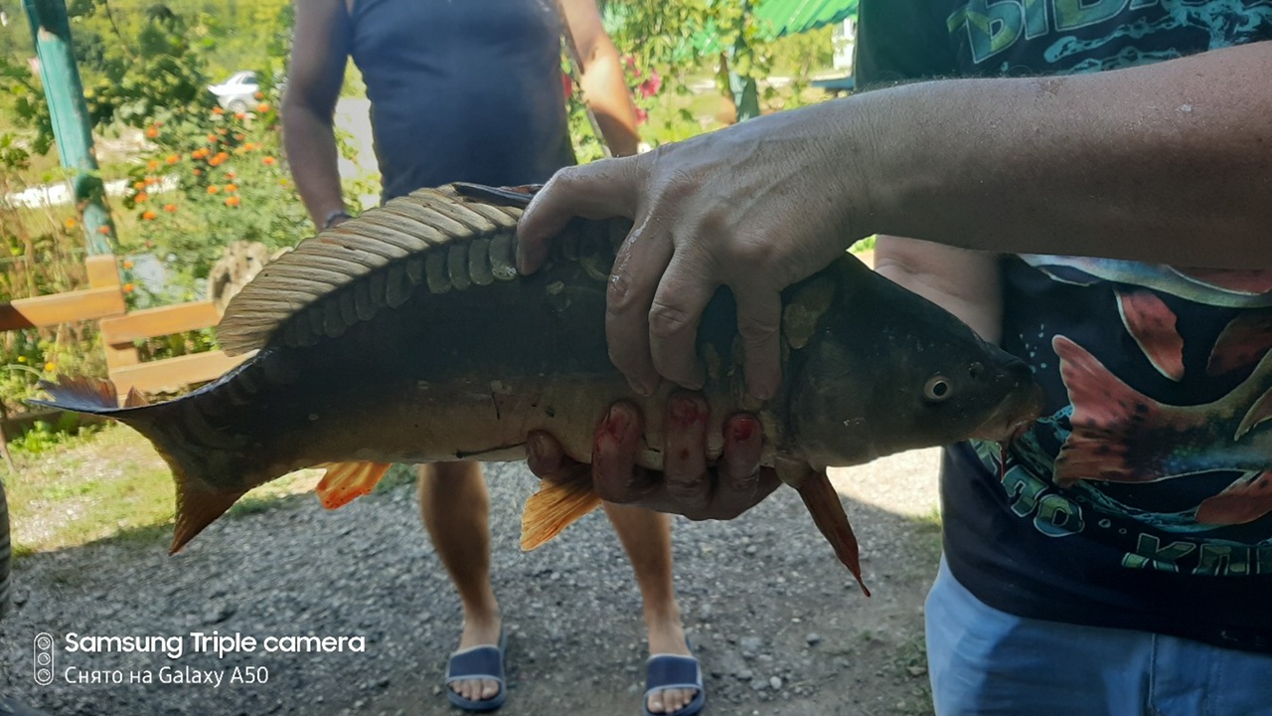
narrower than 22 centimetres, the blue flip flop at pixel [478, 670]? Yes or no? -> yes
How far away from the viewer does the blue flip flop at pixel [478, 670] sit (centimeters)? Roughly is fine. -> 245
